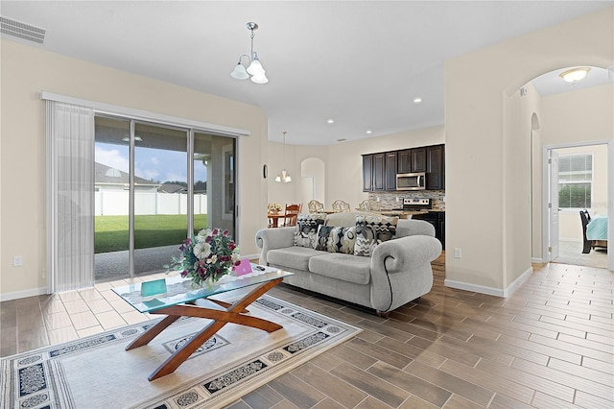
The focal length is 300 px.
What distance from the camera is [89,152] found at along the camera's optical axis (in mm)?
3760

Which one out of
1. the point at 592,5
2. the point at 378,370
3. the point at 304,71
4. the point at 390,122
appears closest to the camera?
the point at 378,370

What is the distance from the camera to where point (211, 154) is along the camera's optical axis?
5098 mm

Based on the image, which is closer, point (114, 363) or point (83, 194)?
point (114, 363)

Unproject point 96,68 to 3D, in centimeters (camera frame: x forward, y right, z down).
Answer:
(382, -268, -173)

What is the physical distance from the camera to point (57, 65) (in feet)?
11.7

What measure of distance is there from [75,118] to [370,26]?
3.58 metres

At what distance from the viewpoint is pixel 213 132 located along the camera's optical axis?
5062 millimetres

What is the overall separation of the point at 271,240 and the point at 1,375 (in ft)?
8.63

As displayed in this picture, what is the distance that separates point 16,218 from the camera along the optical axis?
333 cm

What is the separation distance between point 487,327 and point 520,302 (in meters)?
0.95

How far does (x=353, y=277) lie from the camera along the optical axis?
287 centimetres

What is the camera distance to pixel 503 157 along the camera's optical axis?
3.36 m

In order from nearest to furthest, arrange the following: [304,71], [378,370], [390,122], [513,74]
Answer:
[378,370], [513,74], [304,71], [390,122]

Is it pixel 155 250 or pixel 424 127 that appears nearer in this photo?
pixel 155 250

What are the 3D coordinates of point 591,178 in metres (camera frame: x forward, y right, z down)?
(7.36, 6.96, -0.65)

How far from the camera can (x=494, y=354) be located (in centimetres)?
212

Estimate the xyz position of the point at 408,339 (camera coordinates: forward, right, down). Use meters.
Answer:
(2.36, 0.79, 1.06)

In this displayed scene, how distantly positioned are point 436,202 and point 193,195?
5.53 metres

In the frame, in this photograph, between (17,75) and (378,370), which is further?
(17,75)

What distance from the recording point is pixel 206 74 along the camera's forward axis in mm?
4145

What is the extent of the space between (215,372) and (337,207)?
6.62 m

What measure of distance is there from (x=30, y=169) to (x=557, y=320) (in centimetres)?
563
